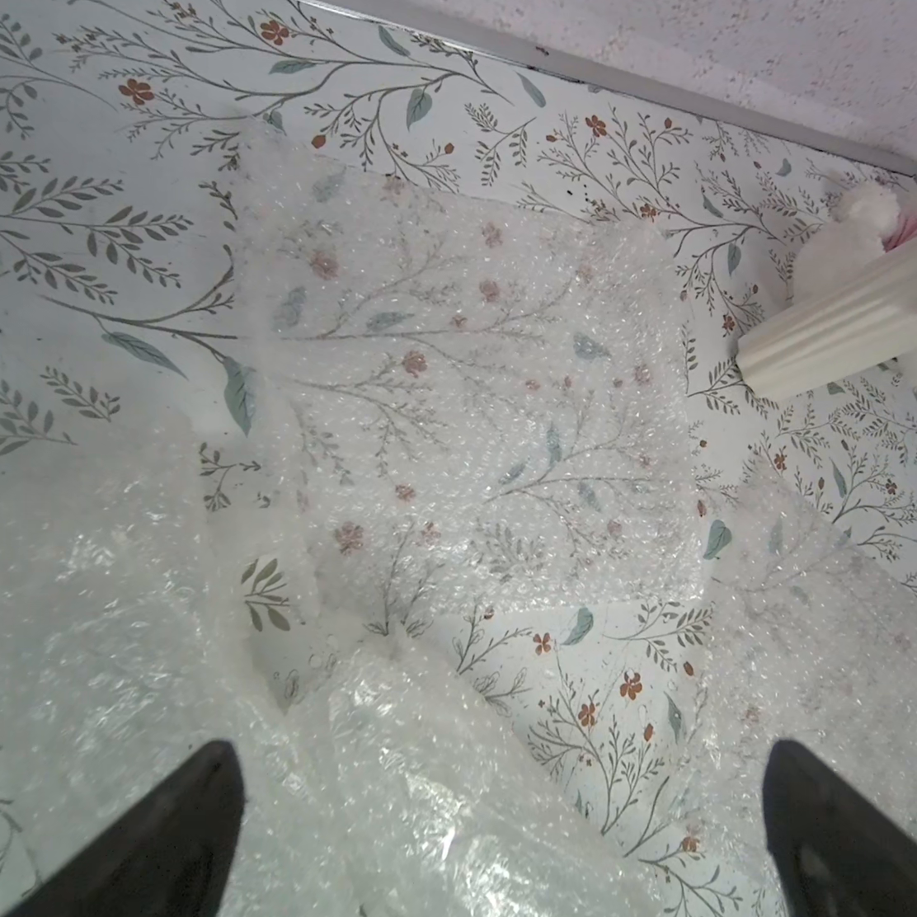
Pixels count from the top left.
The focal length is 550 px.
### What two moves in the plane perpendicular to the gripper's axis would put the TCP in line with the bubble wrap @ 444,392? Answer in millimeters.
left 40 and down 30

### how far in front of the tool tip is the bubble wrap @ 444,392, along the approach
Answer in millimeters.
249

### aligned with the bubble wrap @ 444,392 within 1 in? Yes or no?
No

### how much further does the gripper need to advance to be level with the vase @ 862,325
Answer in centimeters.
28.6

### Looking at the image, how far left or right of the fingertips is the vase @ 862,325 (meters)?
right 0.224

